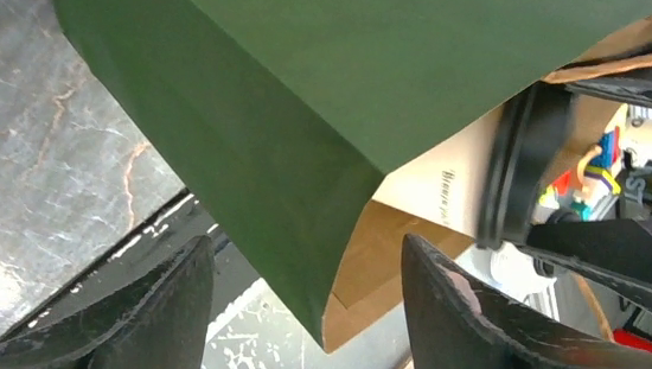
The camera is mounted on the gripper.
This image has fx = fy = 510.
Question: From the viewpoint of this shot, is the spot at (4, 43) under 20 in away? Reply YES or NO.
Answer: YES

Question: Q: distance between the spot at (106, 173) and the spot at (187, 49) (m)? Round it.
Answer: It's about 0.22 m.

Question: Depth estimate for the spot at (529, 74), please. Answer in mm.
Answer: Estimated at 146 mm.

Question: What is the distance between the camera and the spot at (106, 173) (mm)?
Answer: I'd say 368 mm.

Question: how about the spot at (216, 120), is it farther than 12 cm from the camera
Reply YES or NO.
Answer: YES

